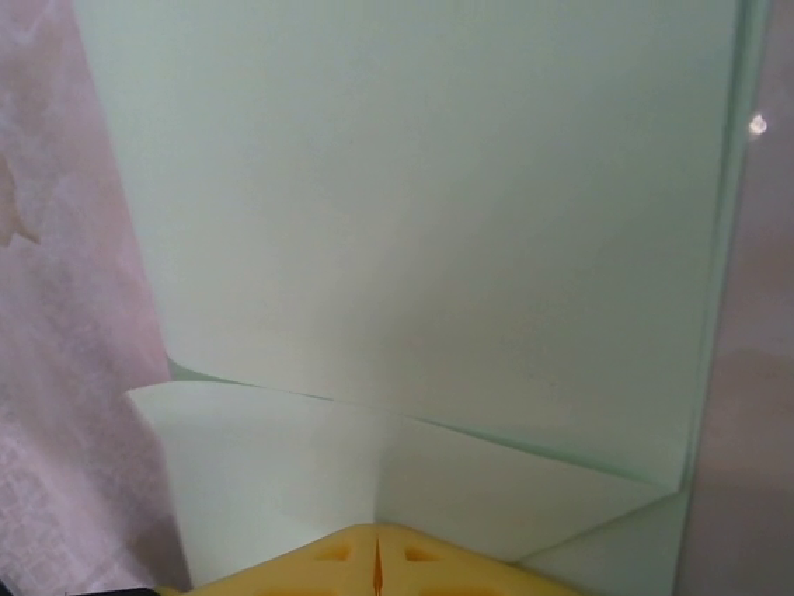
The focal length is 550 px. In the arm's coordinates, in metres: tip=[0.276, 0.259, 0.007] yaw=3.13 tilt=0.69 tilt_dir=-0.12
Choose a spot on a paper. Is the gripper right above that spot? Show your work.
Paper: pixel (421, 211)
Where the gripper would land: (382, 550)
Gap right in the image ≈ 0.010 m
Gap up in the image ≈ 0.058 m
Image right, in the arm's axes = (cos(yaw), sin(yaw)) = (cos(3.13), sin(3.13)) = (-1.000, 0.012)
Image up, in the arm's axes = (-sin(yaw), cos(yaw)) = (-0.012, -1.000)
Move = gap right · image right + gap up · image up = 0.010 · (-1.000, 0.012) + 0.058 · (-0.012, -1.000) = (-0.011, -0.058) m
New position = tip + move = (0.276, 0.259) + (-0.011, -0.058) = (0.265, 0.201) m
Distance to move = √((-0.011)² + (-0.058)²) = 0.059 m
Lined up (within 0.02 m)? 0.059 ≥ 0.02, so no
